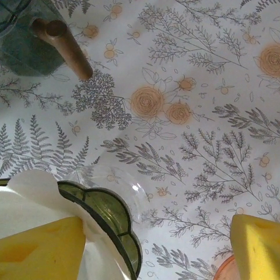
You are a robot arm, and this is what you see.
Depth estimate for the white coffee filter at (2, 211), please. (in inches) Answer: 3.8 in
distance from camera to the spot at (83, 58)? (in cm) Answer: 23.9 cm
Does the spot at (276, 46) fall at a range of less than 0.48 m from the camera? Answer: yep
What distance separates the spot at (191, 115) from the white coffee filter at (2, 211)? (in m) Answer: 0.226 m
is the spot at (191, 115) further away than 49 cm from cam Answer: nope
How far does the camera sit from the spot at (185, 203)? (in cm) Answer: 26.9 cm
